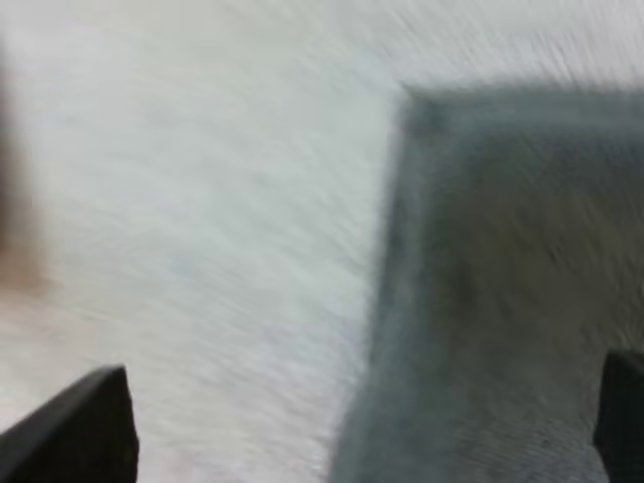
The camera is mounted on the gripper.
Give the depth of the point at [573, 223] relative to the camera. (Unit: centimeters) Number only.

19.2

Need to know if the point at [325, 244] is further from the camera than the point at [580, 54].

Yes.

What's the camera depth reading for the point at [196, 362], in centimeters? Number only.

27.6

